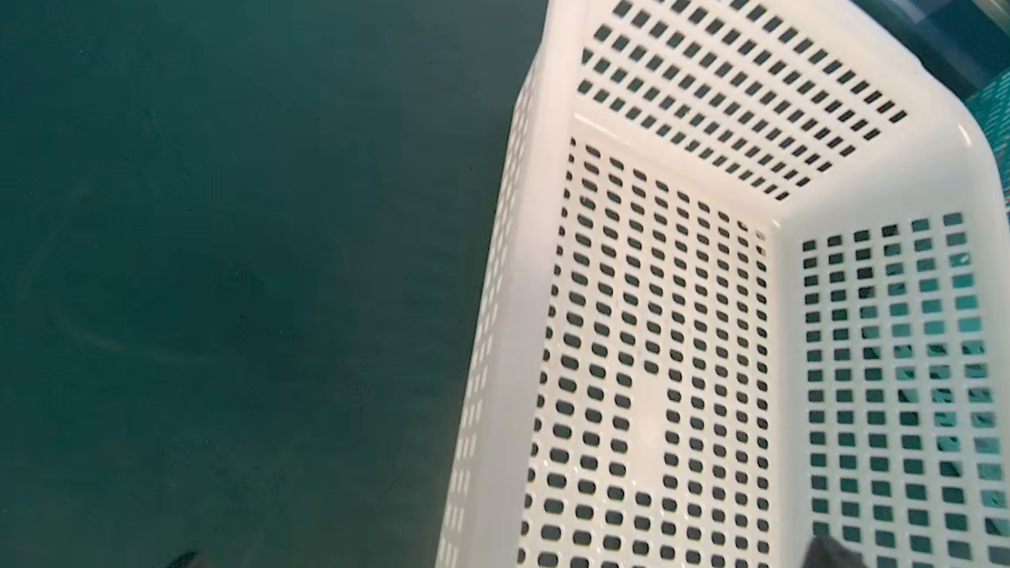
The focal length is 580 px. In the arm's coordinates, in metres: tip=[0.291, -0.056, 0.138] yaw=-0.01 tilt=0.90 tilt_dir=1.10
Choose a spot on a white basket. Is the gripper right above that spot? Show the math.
White basket: pixel (753, 367)
Going straight down, the gripper lands at: (314, 464)
Gap right in the picture ≈ 0.223 m
Gap up in the picture ≈ 0.034 m
Picture right, in the arm's axes = (cos(yaw), sin(yaw)) = (cos(-0.01), sin(-0.01)) = (1.000, -0.010)
Picture up, in the arm's axes = (-sin(yaw), cos(yaw)) = (0.010, 1.000)
Move = gap right * picture right + gap up * picture up = 0.223 * (1.000, -0.010) + 0.034 * (0.010, 1.000) = (0.223, 0.032) m
Goal = tip + move = (0.291, -0.056) + (0.223, 0.032) = (0.514, -0.024) m
Distance to move = sqrt(0.223^2 + 0.032^2) = 0.225 m
Lined up (within 0.02 m)? 0.225 >= 0.02, so no
